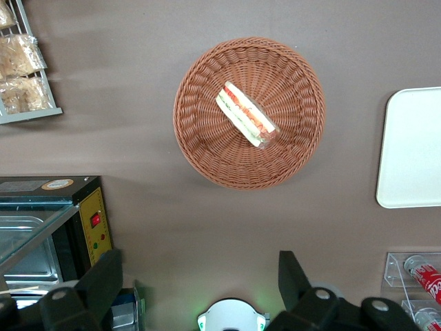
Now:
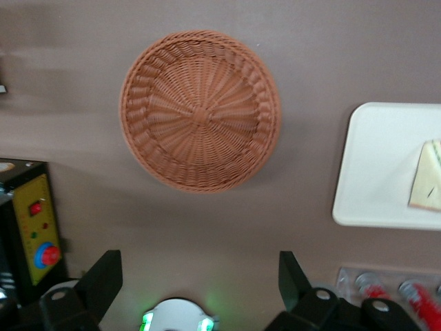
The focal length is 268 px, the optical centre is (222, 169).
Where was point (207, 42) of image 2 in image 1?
[253, 48]
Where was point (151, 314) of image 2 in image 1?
[204, 317]
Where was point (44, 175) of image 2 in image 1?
[99, 188]
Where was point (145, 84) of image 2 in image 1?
[195, 92]
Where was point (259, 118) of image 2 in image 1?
[302, 114]
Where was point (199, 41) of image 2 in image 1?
[246, 48]
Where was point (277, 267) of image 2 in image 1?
[325, 258]
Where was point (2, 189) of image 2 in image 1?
[71, 202]
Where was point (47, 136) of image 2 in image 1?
[100, 151]
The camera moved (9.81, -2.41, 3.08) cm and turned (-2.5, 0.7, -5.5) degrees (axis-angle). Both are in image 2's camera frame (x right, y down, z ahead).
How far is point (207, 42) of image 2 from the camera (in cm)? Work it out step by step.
Same point in image 1: (253, 48)
Lens distortion: small
With the camera's turn undone = (253, 48) rotated by (2.5, -0.7, 5.5) degrees = (263, 37)
Disparity in x = 263 - 207 = 56 px
Pixels from centre = 263 - 222 = 41 px
Depth = (focal length * move right - pixels from centre * move ahead) / disparity = (268 * 9.81 - 41 * 3.08) / 56 = (2629.08 - 126.28) / 56 = 2502.8 / 56 = 44.7 cm
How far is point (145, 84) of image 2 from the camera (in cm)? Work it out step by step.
Same point in image 1: (195, 92)
Lens distortion: small
With the camera's turn undone = (195, 92) rotated by (2.5, -0.7, 5.5) degrees = (199, 77)
Disparity in x = 199 - 145 = 54 px
Pixels from centre = 199 - 222 = -23 px
Depth = (focal length * move right - pixels from centre * move ahead) / disparity = (268 * 9.81 - (-23) * 3.08) / 54 = (2629.08 - (-70.84)) / 54 = 2699.92 / 54 = 50.0 cm
